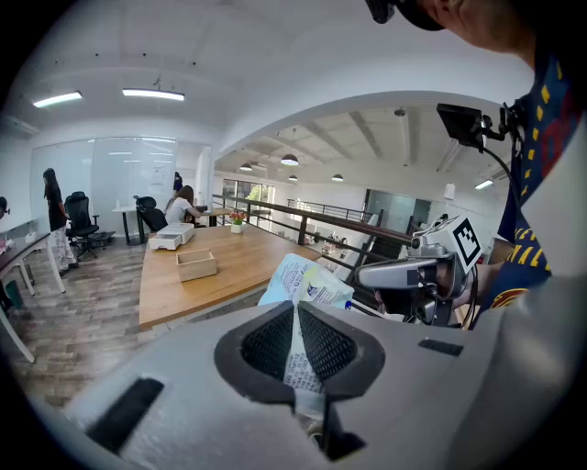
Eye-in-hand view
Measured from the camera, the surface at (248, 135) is 217 cm away.
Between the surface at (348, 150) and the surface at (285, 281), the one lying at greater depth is the surface at (348, 150).
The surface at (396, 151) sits 406 cm from the camera.
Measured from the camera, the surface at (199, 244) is 83 cm away.
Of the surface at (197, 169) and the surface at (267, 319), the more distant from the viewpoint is the surface at (197, 169).
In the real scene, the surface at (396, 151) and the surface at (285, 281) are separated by 639 cm, point to point.
